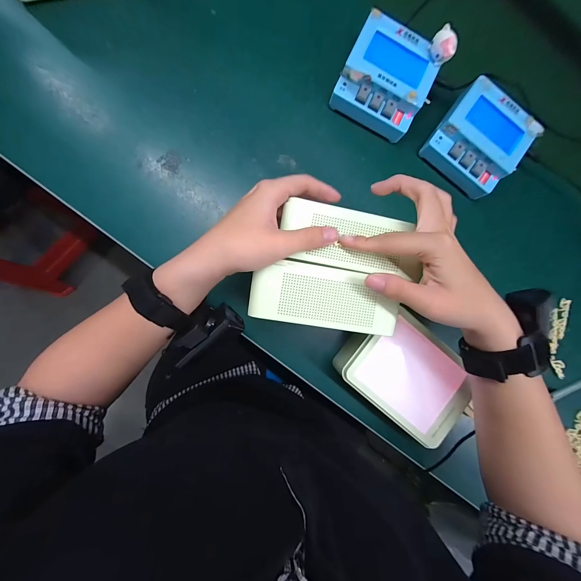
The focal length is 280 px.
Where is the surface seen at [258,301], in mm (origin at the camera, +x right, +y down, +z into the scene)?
(-29, 11, 245)

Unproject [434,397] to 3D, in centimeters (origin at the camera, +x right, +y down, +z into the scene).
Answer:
(16.0, 12.0, 30.7)

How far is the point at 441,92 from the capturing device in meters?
0.360

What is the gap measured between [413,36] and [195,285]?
0.376 metres

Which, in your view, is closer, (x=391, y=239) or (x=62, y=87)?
(x=391, y=239)

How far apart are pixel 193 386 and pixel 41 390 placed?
0.798ft

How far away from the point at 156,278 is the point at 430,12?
0.511 metres

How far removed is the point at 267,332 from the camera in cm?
35.1

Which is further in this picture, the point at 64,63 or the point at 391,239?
the point at 64,63

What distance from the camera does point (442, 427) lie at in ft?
1.011

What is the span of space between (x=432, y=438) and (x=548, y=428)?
0.108m

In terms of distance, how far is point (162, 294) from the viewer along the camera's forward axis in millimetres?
224

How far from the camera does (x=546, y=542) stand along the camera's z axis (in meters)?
0.217

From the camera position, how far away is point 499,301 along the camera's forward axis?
0.745ft

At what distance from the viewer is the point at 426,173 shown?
386 mm

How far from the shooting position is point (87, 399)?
249 millimetres

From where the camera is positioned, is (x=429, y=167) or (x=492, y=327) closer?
(x=492, y=327)

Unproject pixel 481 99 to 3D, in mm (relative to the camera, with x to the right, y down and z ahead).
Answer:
(229, -229, 332)

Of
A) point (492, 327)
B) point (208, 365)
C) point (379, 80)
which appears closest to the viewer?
point (492, 327)

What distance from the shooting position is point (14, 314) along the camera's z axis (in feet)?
3.378

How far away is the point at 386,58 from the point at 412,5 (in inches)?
6.50

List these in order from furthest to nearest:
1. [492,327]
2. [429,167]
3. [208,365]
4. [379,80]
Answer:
[208,365] → [429,167] → [379,80] → [492,327]

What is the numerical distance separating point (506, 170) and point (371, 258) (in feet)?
0.750
